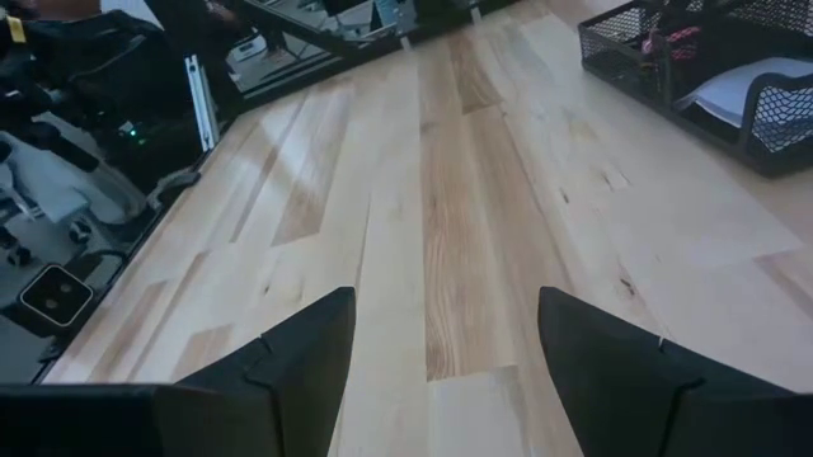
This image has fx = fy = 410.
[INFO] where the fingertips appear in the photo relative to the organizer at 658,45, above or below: Below
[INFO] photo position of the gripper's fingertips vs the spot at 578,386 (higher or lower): Higher
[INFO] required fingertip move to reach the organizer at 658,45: Right: 14.7 cm, up: 7.5 cm, forward: 18.6 cm
